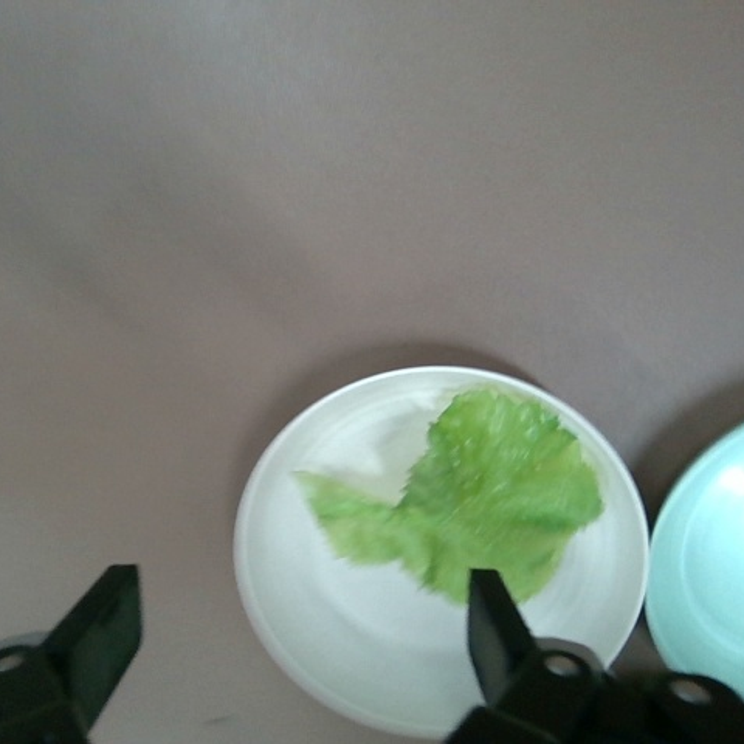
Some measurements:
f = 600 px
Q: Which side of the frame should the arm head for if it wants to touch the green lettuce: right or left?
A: right
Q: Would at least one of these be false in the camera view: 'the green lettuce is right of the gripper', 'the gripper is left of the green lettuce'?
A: no
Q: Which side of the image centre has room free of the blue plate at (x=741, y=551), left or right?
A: left
